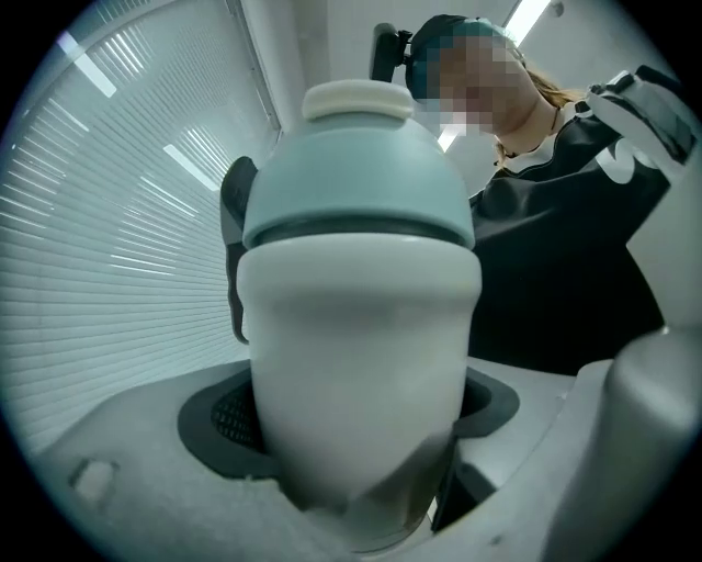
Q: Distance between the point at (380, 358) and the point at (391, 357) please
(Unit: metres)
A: approximately 0.004 metres
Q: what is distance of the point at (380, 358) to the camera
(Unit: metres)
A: approximately 0.061 metres
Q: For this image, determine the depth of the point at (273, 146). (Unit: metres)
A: approximately 0.932 metres
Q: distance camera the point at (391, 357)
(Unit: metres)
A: approximately 0.061 metres
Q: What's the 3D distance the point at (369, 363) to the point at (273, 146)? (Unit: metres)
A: approximately 1.443 metres
